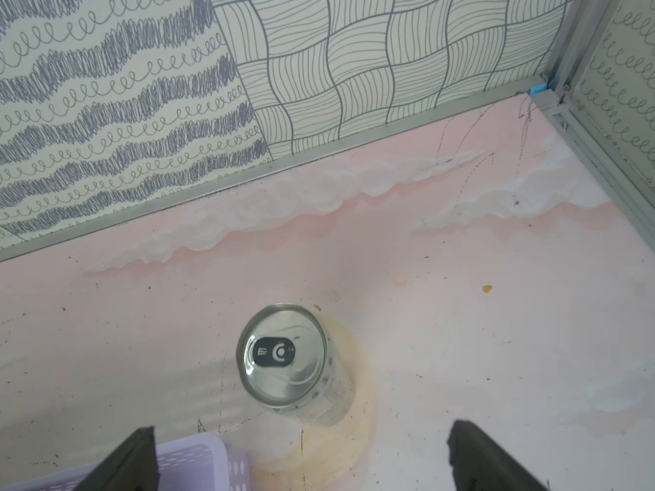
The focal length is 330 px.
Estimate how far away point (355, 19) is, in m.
0.35
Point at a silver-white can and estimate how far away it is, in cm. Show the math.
Location: (293, 374)
Edge pixels: (247, 390), (335, 348)
Apparent size = sqrt((335 - 247)^2 + (390 - 348)^2) = 98 px
Actual size ≈ 5.3 cm
Distance from the camera = focal length * actual size / apparent size = 330 * 5.3 / 98 = 17.8 cm
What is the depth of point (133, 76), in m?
0.35
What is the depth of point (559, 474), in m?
0.25
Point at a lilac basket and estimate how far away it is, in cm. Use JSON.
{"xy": [202, 468], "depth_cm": 29.9}
